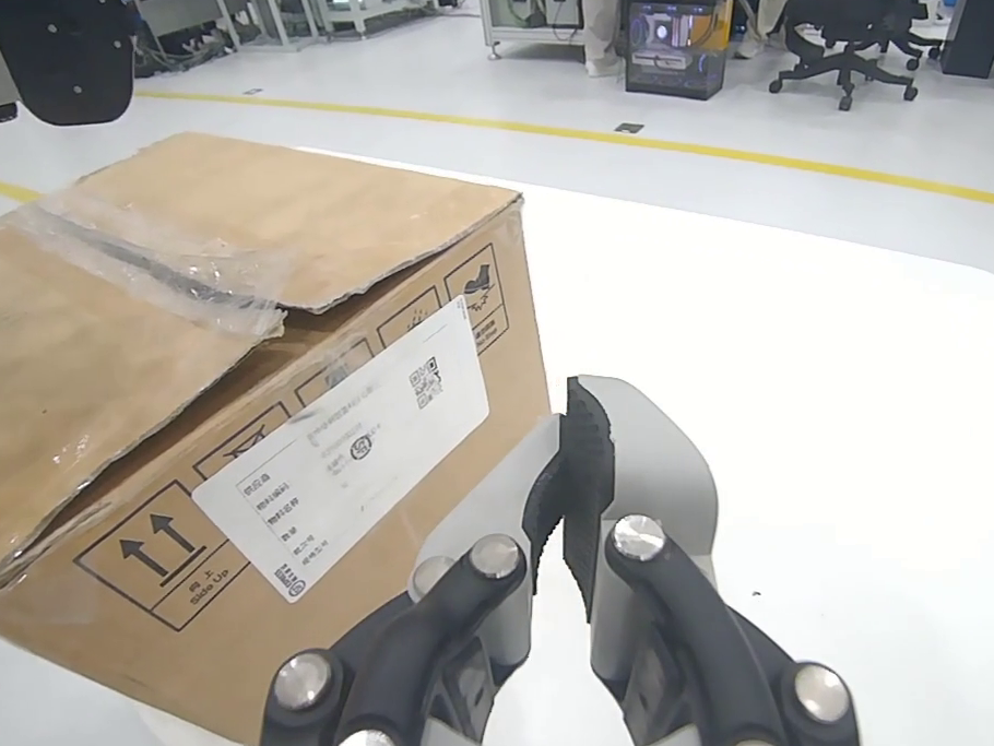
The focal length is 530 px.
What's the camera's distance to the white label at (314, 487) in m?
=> 0.204 m
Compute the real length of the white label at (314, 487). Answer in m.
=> 0.127 m
